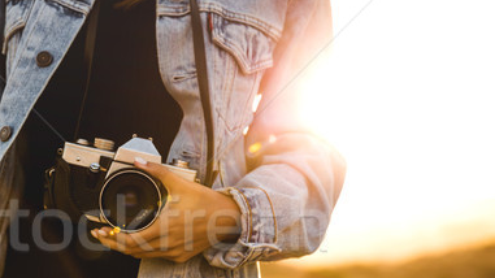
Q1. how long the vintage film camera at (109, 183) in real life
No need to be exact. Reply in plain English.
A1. My estimate is 137 mm.

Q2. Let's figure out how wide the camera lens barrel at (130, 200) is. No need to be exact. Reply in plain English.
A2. Probably around 61 mm.

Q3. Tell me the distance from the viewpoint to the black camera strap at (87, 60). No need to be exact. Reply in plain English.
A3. 692 mm.

